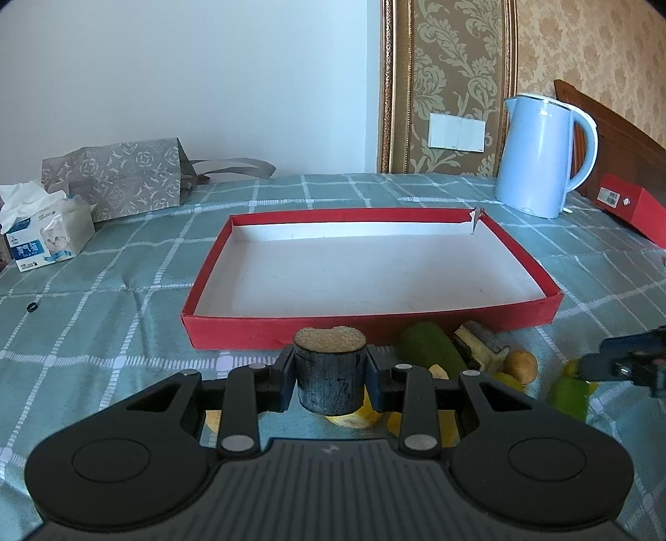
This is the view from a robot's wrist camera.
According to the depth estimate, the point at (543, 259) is 35 cm from the camera.
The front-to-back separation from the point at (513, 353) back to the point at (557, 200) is 29 cm.
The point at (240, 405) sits 8 cm from the camera.
